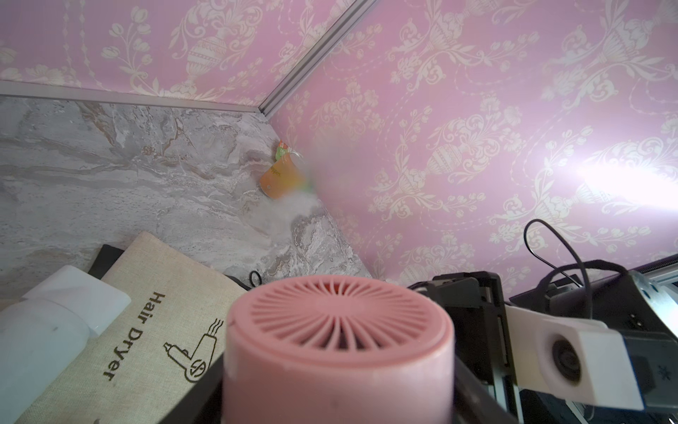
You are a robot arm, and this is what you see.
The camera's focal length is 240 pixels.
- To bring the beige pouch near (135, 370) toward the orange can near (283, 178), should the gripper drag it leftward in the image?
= no
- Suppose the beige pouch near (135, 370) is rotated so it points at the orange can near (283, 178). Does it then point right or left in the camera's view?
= right
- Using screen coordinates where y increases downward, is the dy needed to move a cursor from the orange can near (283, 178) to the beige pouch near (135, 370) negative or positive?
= positive
